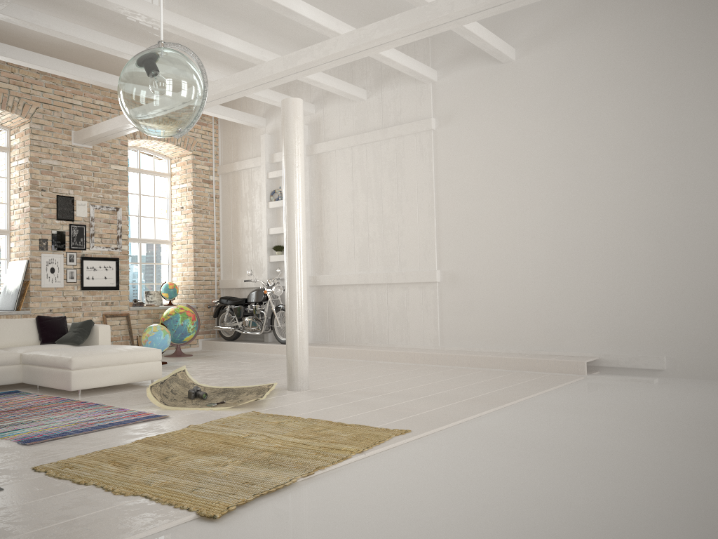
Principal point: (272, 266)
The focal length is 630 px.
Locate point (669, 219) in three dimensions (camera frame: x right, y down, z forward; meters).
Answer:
(4.56, -0.54, 7.18)

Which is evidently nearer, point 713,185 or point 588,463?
point 588,463

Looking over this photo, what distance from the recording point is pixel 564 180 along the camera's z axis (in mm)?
7965

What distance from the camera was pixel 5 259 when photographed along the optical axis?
980 centimetres

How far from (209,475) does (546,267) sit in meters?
6.14

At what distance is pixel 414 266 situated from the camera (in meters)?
9.37

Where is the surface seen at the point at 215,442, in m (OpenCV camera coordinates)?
(-0.39, 1.21, 4.29)

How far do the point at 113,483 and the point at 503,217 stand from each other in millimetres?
6747

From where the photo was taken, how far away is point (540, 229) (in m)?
8.16

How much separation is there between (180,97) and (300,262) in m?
3.42

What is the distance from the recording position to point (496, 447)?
162 inches

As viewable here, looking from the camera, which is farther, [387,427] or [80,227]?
[80,227]

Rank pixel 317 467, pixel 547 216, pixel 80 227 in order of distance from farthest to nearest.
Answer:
pixel 80 227
pixel 547 216
pixel 317 467

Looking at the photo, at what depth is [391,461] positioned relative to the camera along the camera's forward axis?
3.82m

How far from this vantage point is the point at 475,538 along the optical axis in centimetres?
260

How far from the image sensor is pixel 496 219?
8557 mm

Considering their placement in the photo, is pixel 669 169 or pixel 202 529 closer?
pixel 202 529

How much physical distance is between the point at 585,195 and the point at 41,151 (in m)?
7.70

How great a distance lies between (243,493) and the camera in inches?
125

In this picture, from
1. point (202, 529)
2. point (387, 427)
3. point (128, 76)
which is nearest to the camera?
point (202, 529)

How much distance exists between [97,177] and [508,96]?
641 cm

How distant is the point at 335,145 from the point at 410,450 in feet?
23.1

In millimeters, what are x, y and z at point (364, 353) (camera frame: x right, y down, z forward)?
(1356, 1291, 9274)
